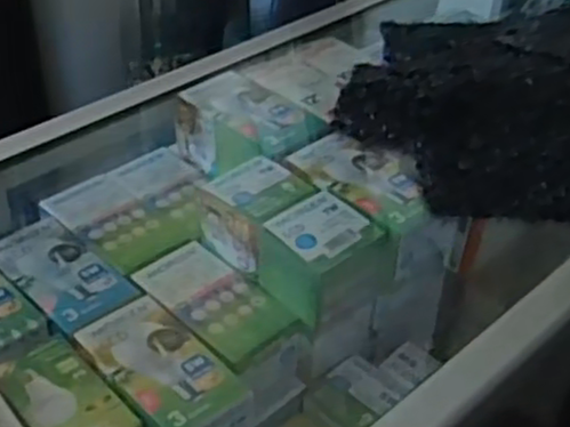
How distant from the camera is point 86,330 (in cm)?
56.2

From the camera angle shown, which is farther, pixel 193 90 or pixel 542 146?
pixel 193 90

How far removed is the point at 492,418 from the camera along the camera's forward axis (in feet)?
2.735

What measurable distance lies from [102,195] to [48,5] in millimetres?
891

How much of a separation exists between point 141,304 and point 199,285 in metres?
0.045

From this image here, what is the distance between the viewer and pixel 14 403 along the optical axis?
0.520 meters

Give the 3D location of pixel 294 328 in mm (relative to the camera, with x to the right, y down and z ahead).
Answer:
(6, 81, 586)

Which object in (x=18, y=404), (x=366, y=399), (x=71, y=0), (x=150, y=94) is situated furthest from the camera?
(x=71, y=0)

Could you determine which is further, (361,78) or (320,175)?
(361,78)

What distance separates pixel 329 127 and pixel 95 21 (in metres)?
0.992

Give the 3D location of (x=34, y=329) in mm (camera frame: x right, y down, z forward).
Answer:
(-170, 79, 563)

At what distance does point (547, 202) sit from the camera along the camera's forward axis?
580 mm

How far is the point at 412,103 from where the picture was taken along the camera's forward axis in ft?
2.133

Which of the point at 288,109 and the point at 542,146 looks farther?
the point at 288,109

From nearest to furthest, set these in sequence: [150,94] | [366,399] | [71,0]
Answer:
1. [366,399]
2. [150,94]
3. [71,0]

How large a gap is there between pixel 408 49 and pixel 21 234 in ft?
1.235

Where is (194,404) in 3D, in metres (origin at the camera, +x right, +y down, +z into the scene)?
(-0.056, 0.119, 0.515)

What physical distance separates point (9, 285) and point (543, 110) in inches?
16.80

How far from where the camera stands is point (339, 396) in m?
0.608

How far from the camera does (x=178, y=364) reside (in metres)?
0.543

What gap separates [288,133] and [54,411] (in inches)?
10.77

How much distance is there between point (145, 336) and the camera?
56.1 cm

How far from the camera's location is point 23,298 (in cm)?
58.7
